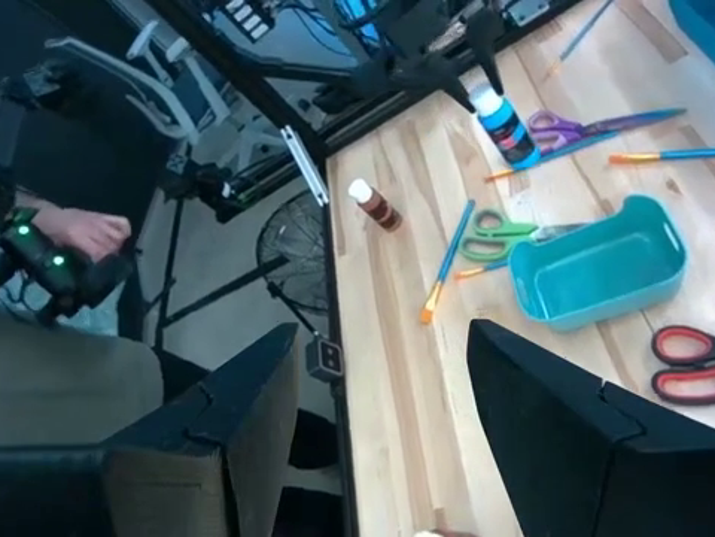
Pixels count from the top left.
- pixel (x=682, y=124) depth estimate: 21.6 in
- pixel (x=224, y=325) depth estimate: 90.1 in
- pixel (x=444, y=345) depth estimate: 23.6 in
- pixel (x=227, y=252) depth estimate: 100.8 in
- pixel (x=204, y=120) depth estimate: 89.2 in
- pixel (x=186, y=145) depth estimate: 90.7 in
